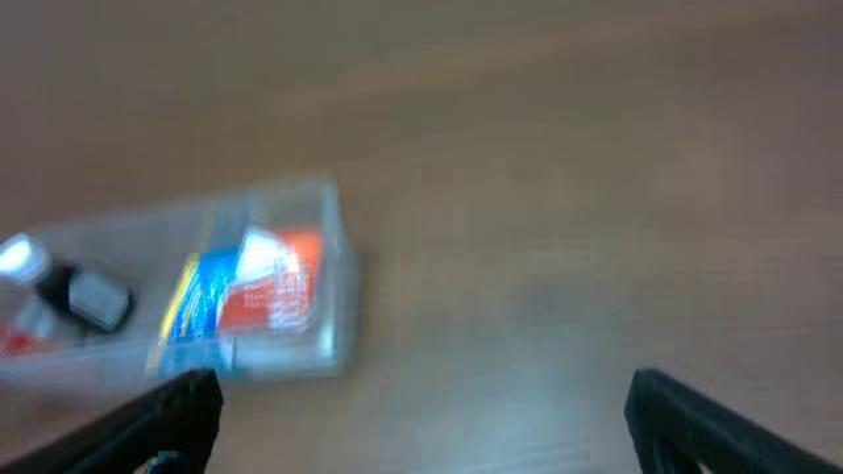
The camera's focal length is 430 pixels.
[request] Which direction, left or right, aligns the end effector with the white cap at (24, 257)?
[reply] left
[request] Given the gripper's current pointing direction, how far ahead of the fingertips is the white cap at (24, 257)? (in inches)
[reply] about 9.6 inches
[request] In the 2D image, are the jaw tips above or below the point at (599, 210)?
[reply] below
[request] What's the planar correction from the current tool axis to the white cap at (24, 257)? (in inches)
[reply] 13.2 inches to the left, 3.7 inches down
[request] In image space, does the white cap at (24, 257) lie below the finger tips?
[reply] no
